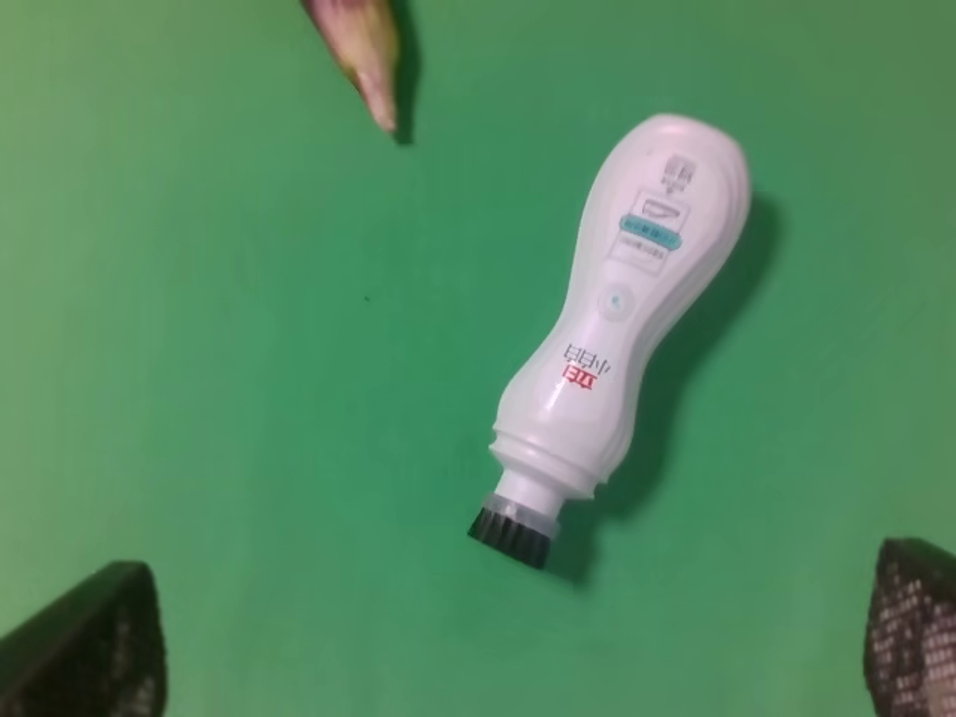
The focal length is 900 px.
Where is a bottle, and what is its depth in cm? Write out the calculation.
Location: (668, 200)
Edges: (496, 548), (707, 126)
Size in pixels = √((707 − 496)² + (548 − 126)²) = 472 px
True size ≈ 14.5 cm
Depth = focal length × true size ÷ size in pixels = 900 × 14.5 ÷ 472 = 27.6 cm
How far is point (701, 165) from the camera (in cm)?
27.6
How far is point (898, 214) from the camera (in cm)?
30.7
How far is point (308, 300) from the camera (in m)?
0.326
